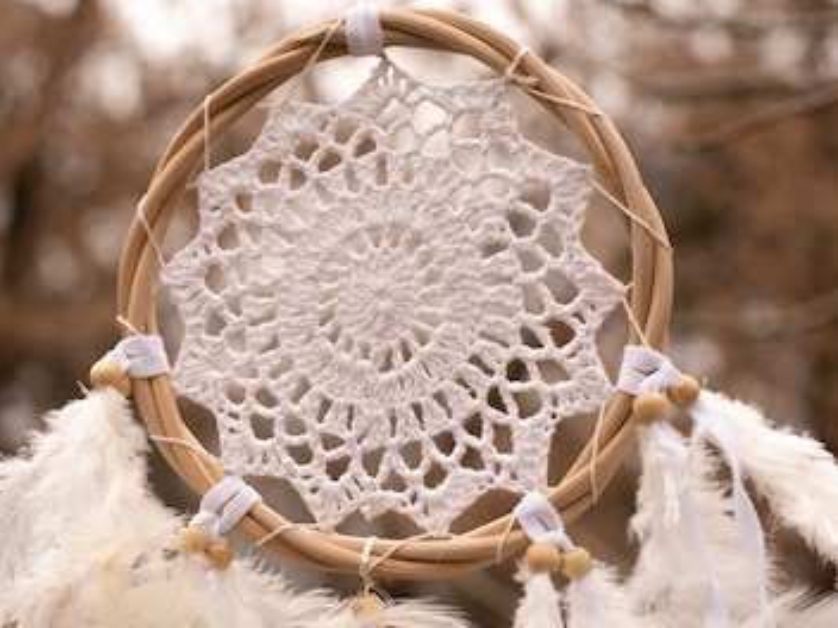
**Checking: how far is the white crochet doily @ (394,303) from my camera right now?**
92.2 cm.

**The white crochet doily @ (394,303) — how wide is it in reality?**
16.3 cm.

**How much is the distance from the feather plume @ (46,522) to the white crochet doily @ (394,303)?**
14.5 cm.

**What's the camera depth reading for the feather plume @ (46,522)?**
92.7 cm.

